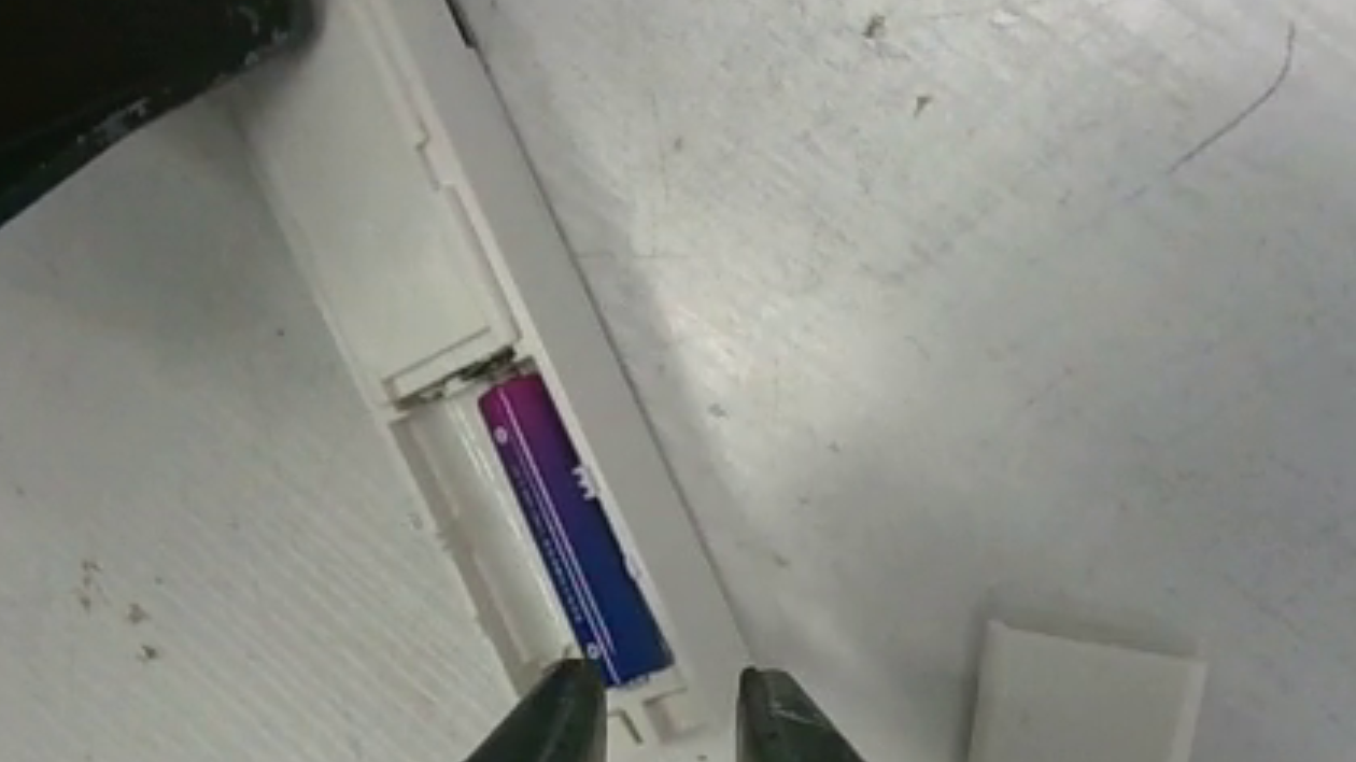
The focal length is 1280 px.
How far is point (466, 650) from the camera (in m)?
0.207
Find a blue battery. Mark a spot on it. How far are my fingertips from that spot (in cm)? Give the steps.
Where the fingertips would meet: pixel (665, 698), depth ≈ 14.9 cm
Blue battery: pixel (615, 624), depth ≈ 17.3 cm
Forward = object depth - fingertip depth = 17.3 - 14.9 = 2.4 cm
Right of the fingertips ≈ -0.7 cm
Down from the fingertips ≈ -0.7 cm
Distance = √(forward² + right² + down²) = √(2.4² + (-0.7)² + (-0.7)²) = 2.6 cm
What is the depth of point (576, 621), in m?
0.175
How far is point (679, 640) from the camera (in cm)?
17.6
